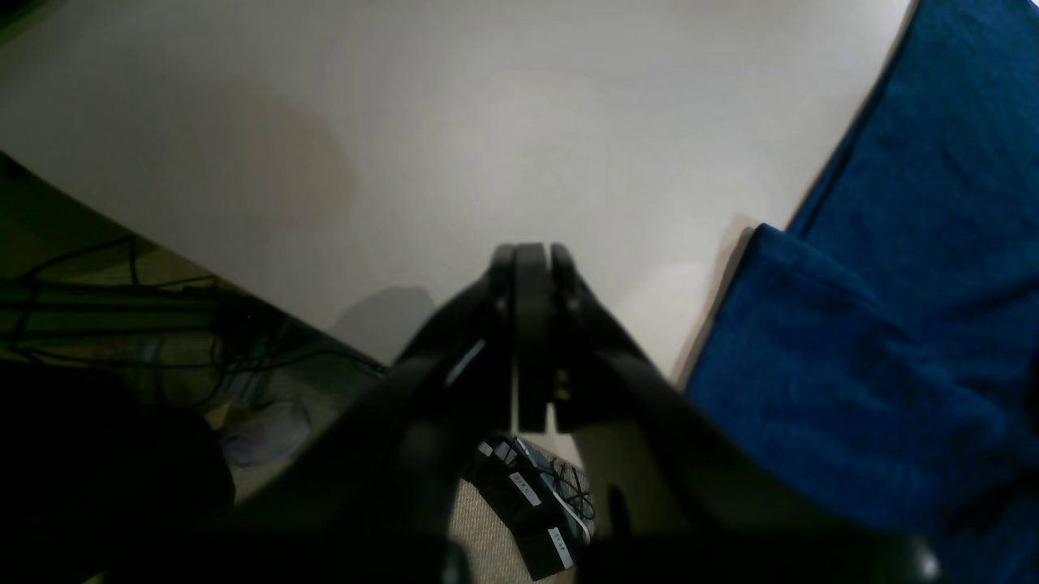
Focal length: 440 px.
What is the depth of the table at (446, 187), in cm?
18.4
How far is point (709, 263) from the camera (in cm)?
18.6
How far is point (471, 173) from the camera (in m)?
0.184
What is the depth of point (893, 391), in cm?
18.3
